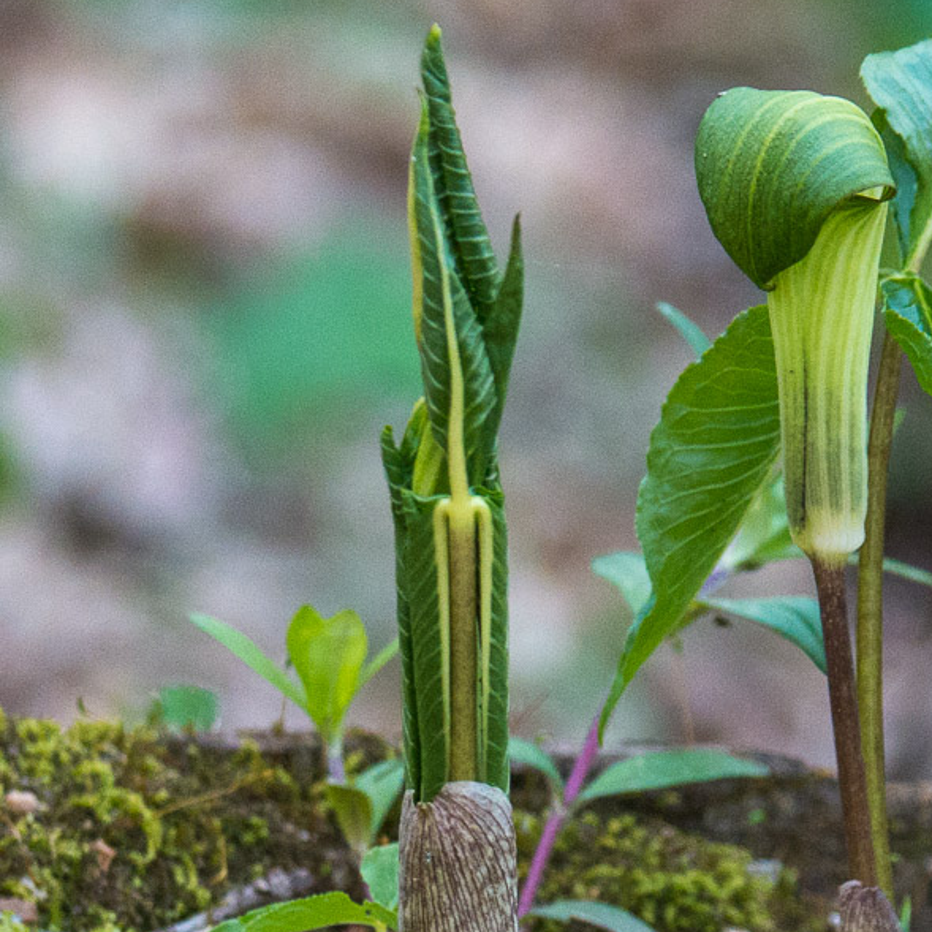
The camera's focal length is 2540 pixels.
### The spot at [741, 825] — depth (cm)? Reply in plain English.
The distance from the camera to the spot at [741, 825] is 48.4 cm.

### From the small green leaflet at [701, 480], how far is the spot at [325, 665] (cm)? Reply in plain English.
Straight-line distance, the small green leaflet at [701, 480] to the spot at [325, 665]: 9.9 cm.

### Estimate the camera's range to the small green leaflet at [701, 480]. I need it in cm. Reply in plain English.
The small green leaflet at [701, 480] is at a depth of 34.0 cm.

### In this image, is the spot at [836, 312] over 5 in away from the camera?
yes

